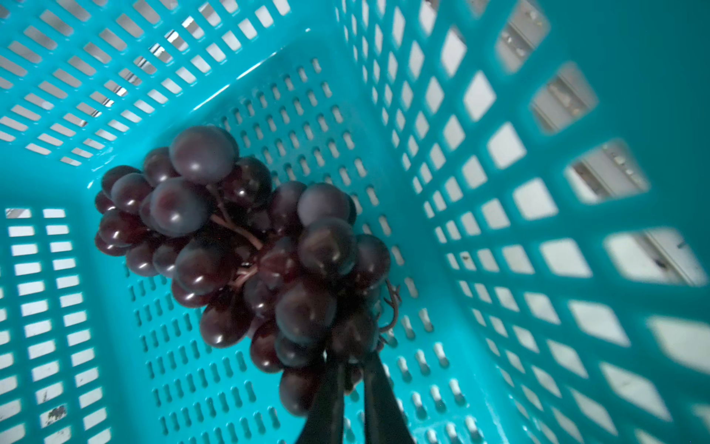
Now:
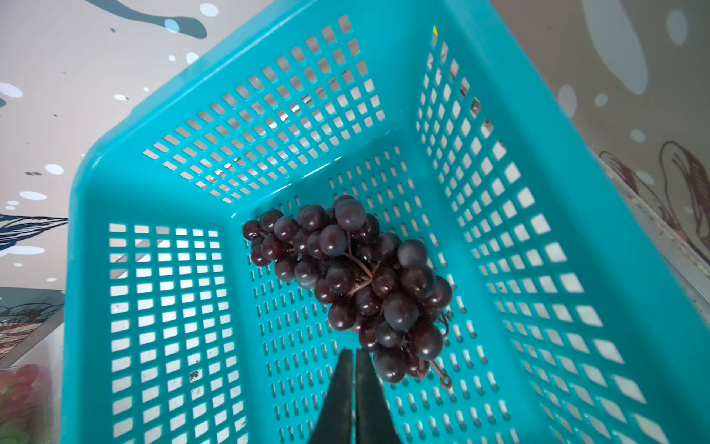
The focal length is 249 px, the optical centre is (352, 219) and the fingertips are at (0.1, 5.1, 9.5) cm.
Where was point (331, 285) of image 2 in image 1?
[184, 280]
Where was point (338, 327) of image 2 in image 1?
[215, 344]
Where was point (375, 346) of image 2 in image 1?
[275, 365]
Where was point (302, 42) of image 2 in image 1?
out of view
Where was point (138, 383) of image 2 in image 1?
out of view
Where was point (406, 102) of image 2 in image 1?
out of view
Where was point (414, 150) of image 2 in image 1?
[338, 60]
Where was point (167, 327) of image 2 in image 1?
out of view
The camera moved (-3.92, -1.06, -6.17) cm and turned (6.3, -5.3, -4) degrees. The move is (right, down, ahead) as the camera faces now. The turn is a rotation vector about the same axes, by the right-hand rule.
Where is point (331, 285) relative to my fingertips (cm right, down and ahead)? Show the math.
Same point in image 1: (184, 280)
Lens distortion: small
Corrected for the turn = (184, 280) rotated by (-6.3, 5.3, 4) degrees = (207, 295)
Parallax in x = 207 - 331 = -124 px
Pixels from centre = 207 - 352 = -145 px
Depth = (focal length * move right - pixels from centre * move ahead) / parallax = (249 * (-3.92) - (-145) * (-6.17)) / (-124) = (-976.08 - 894.65) / (-124) = -1870.73 / (-124) = 15.1 cm
Right of the camera ≈ -1.3 cm
Down from the camera ≈ 3.7 cm
From the fingertips = (right, down, depth) - fingertips = (-1.3, 3.7, 15.1) - (0.1, 5.1, 9.5) = (-1.4, -1.4, 5.6) cm
Between the fingers? no
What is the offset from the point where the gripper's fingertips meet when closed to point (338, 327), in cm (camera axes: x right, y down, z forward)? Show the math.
Same point in image 1: (215, 344)
Lens distortion: small
Corrected for the turn = (215, 344) rotated by (-6.3, 5.3, 4) degrees = (227, 364)
Parallax in x = 227 - 338 = -111 px
Pixels from centre = 227 - 352 = -125 px
Depth = (focal length * move right - pixels from centre * move ahead) / parallax = (249 * (-3.92) - (-125) * (-6.17)) / (-111) = (-976.08 - 771.25) / (-111) = -1747.33 / (-111) = 15.7 cm
Right of the camera ≈ -0.9 cm
Down from the camera ≈ 6.4 cm
From the fingertips = (right, down, depth) - fingertips = (-0.9, 6.4, 15.7) - (0.1, 5.1, 9.5) = (-1.0, 1.3, 6.2) cm
Between the fingers? no
